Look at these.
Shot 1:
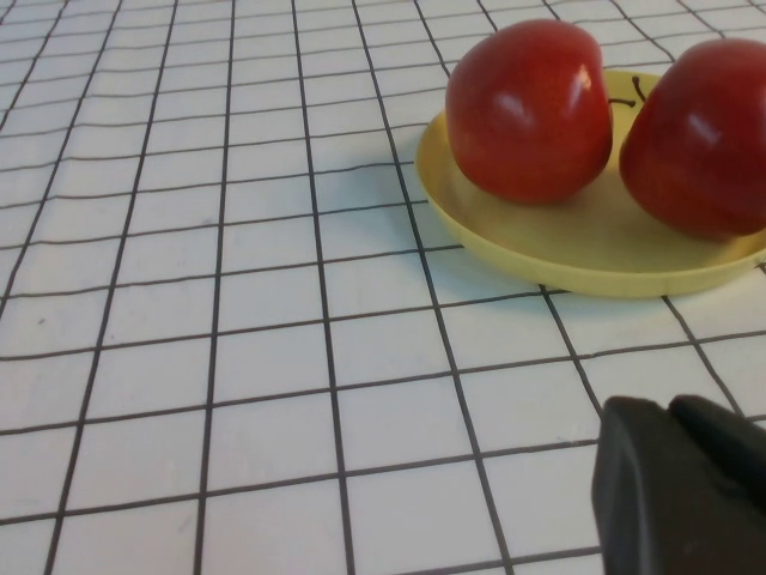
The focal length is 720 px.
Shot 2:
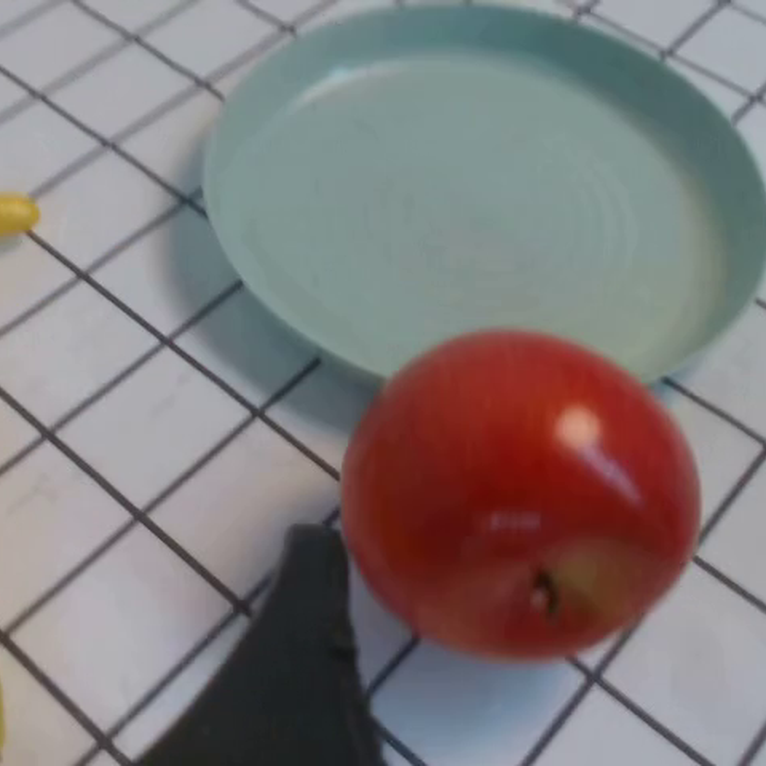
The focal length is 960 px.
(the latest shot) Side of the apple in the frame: right.
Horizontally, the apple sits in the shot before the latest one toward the right.
